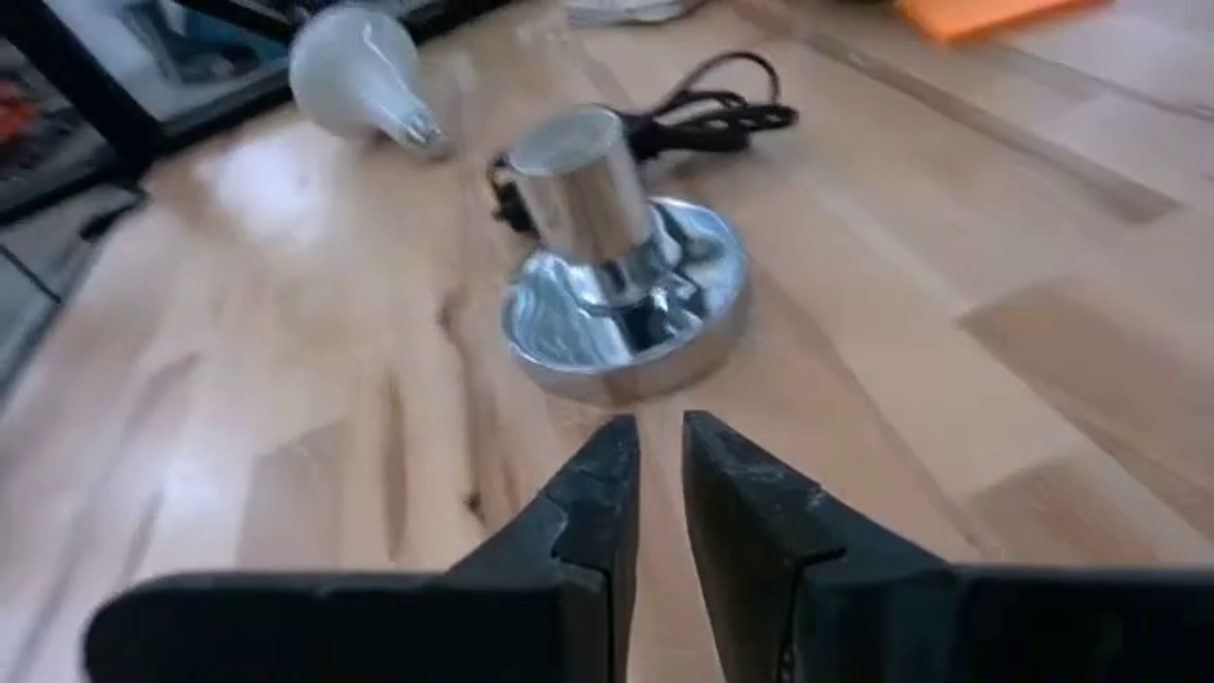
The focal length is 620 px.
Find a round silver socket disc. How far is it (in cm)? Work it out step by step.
Position in the image: (609, 351)
Endpoints: (518, 356), (745, 259)
Size in pixels = √((745 − 518)² + (356 − 259)²) = 247 px
Physical size ≈ 9.1 cm
Depth = focal length × physical size / size in pixels = 620 × 9.1 / 247 = 22.8 cm
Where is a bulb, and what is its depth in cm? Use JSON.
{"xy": [351, 48], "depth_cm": 42.1}
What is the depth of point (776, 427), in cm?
19.5
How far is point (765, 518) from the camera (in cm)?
6.7
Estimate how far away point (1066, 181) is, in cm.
22.8
